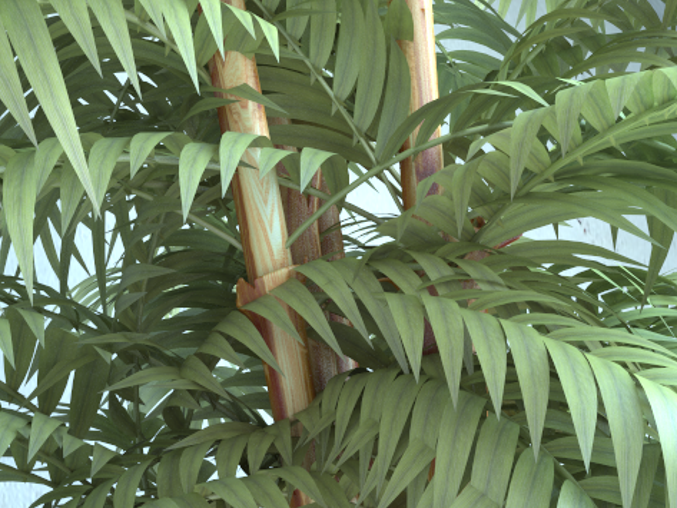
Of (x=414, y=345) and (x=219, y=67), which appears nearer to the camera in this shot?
(x=414, y=345)

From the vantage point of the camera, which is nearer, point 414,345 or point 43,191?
point 414,345

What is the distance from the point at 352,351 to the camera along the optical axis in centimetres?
71

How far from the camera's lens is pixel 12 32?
0.48 metres

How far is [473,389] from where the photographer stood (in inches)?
23.1

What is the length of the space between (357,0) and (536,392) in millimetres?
228

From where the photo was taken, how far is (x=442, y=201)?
2.02 feet

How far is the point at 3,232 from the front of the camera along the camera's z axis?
0.52 meters

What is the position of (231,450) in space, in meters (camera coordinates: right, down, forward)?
(-0.05, 0.09, 0.61)

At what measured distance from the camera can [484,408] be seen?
0.58 metres

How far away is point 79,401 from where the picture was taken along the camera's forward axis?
2.20ft

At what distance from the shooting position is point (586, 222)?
6.33 ft

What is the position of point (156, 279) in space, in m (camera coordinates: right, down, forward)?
(-0.11, 0.02, 0.75)

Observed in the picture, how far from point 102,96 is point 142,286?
9.9 inches

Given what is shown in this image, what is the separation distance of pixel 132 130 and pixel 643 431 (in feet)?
1.41

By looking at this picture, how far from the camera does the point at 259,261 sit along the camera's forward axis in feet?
2.09

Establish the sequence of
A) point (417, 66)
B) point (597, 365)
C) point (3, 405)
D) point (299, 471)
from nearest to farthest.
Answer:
point (597, 365) < point (299, 471) < point (417, 66) < point (3, 405)

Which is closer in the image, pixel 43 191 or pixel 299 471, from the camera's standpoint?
pixel 299 471

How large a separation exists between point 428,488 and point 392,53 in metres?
0.23

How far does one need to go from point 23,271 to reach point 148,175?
0.15m

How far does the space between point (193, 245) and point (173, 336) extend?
79 millimetres

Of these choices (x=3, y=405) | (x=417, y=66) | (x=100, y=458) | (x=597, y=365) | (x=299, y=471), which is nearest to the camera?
(x=597, y=365)

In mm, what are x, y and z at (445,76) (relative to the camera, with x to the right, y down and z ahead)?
(81, -135, 972)
